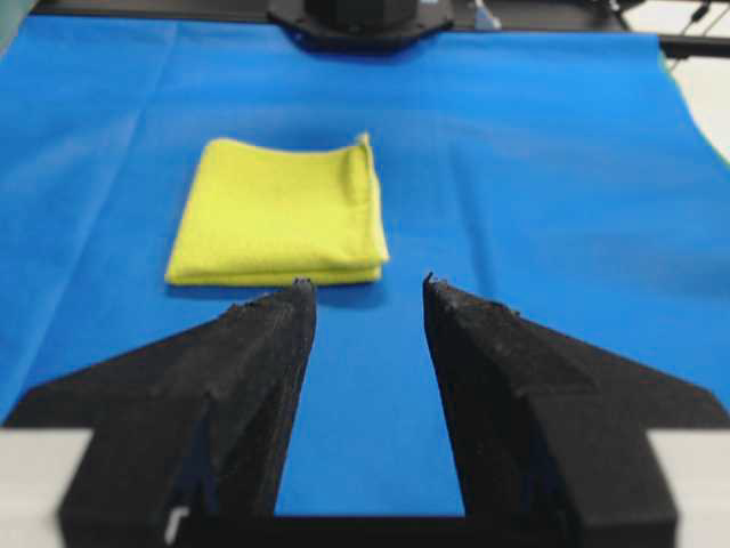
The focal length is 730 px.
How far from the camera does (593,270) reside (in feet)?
1.676

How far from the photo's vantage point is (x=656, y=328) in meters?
0.472

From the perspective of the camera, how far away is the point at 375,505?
37.4 cm

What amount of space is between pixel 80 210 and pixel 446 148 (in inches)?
11.79

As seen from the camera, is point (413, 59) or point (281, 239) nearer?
point (281, 239)

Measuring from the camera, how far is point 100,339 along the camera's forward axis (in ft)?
1.470

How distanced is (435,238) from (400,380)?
136mm

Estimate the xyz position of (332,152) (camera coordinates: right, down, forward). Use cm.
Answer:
(-1.6, -9.4, 58.5)

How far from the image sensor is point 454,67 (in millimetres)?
728

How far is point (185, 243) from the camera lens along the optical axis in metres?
0.492

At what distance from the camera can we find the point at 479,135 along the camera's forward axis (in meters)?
0.636

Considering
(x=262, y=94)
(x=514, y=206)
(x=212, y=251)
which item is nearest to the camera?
(x=212, y=251)

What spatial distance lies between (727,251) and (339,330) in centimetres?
29.7

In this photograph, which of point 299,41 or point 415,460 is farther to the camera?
point 299,41

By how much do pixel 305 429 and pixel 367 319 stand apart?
93 millimetres

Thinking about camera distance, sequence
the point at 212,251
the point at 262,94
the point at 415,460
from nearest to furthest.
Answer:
the point at 415,460 → the point at 212,251 → the point at 262,94

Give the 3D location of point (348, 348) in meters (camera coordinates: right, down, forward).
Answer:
(-0.002, 0.049, 0.450)

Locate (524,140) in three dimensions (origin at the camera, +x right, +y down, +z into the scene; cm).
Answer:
(15.0, -11.2, 63.2)

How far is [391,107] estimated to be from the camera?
66.8 centimetres

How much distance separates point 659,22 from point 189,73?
1.839ft

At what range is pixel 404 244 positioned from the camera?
0.524 metres

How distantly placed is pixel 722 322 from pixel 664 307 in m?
0.037

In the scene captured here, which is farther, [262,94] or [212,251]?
[262,94]
